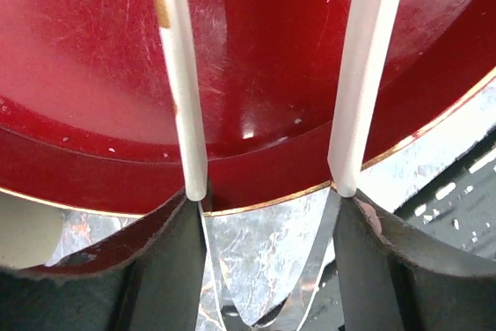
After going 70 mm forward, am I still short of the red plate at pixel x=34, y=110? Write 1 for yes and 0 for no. 0
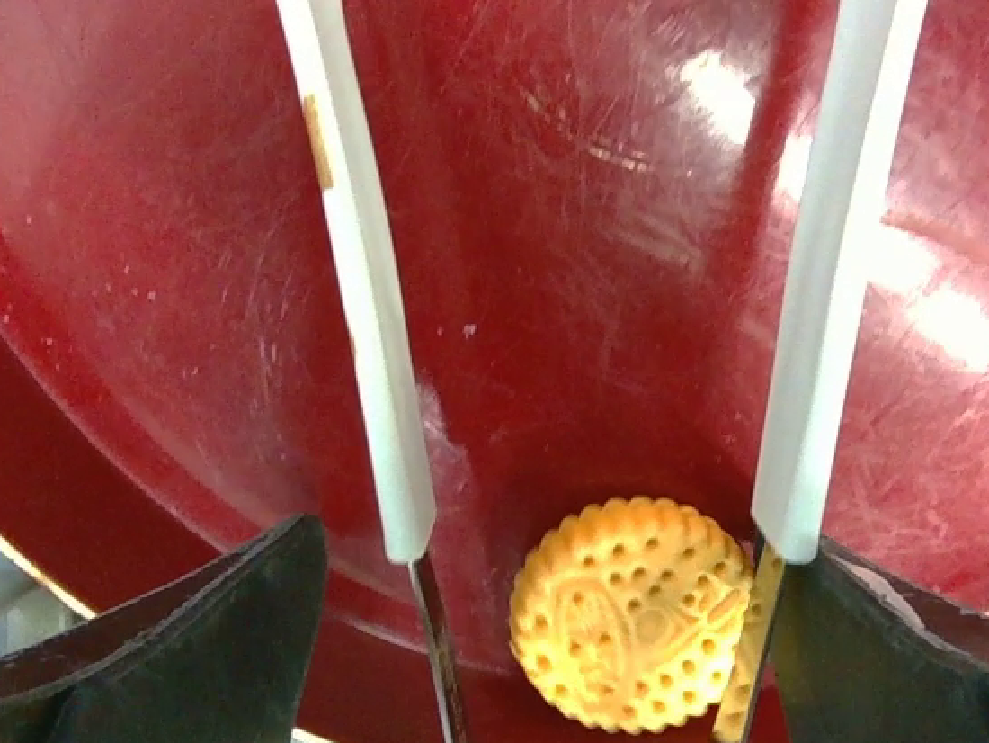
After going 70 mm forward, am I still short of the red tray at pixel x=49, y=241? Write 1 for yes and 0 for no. 0
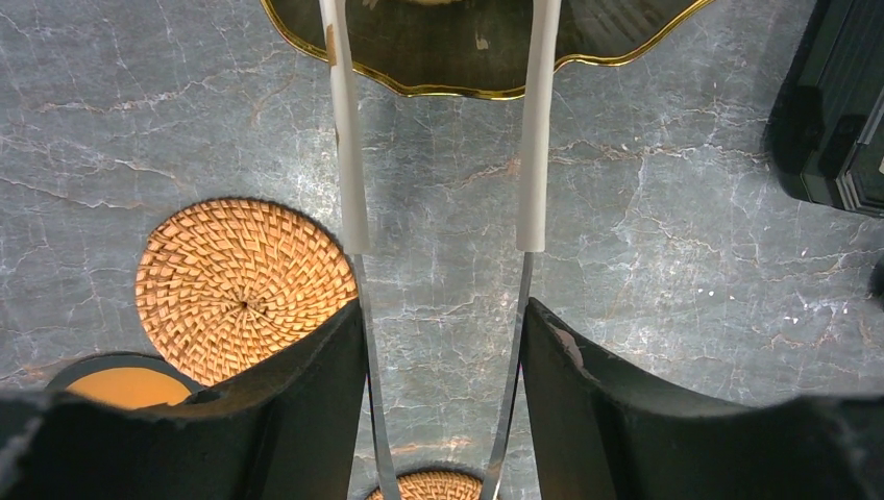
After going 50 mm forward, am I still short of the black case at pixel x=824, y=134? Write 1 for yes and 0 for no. 1
